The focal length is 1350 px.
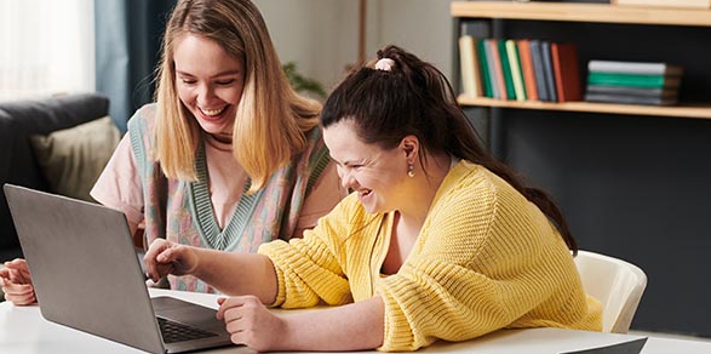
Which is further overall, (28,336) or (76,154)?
(76,154)

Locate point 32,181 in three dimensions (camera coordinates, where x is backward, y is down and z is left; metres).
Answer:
(-4.15, 0.01, 1.00)

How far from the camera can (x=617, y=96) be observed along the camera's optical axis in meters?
4.32

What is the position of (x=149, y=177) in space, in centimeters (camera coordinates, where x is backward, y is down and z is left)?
(-253, 0, 39)

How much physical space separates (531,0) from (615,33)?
301mm

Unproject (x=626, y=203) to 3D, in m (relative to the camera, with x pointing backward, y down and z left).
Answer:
(-4.58, 0.09, -0.92)

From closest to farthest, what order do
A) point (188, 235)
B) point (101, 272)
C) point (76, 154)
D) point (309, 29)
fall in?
point (101, 272) < point (188, 235) < point (76, 154) < point (309, 29)

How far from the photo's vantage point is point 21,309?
2.17 meters

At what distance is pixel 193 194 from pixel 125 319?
0.65 m

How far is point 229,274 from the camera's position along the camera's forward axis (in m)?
2.20

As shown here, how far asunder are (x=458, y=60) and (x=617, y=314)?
2349 millimetres

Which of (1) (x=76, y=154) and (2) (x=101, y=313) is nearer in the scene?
(2) (x=101, y=313)

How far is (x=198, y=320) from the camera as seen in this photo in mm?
2053

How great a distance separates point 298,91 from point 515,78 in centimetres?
174

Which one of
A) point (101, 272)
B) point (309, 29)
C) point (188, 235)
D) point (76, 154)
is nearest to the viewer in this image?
point (101, 272)

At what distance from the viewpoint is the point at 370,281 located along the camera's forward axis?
215 centimetres

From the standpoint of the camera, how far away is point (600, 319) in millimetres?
2191

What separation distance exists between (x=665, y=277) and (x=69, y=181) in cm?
200

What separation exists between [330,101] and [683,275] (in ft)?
9.13

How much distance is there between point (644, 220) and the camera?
4.57 meters

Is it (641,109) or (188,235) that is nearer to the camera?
(188,235)

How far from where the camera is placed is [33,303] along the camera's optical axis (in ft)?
7.19

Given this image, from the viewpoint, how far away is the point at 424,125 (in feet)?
6.73
